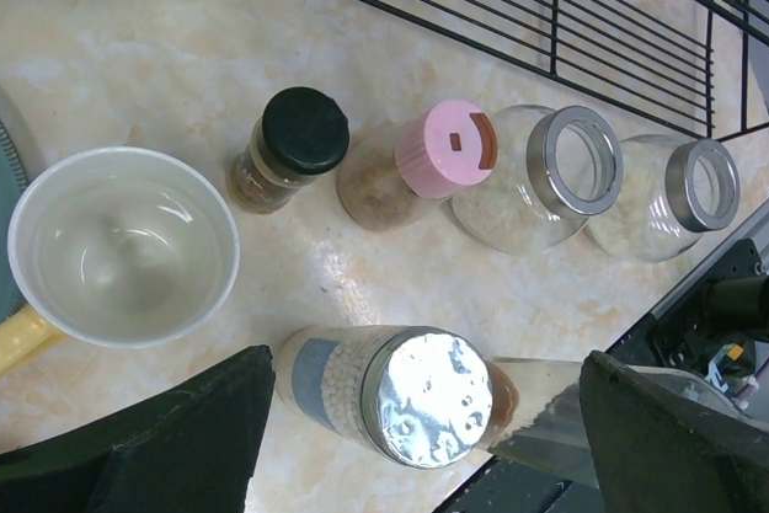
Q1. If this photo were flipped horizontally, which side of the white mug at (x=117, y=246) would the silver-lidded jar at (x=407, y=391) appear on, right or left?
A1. left

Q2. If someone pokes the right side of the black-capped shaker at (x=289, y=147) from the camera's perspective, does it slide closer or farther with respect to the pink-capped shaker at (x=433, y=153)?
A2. farther

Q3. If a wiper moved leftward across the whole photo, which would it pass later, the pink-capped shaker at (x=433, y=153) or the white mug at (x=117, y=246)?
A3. the white mug

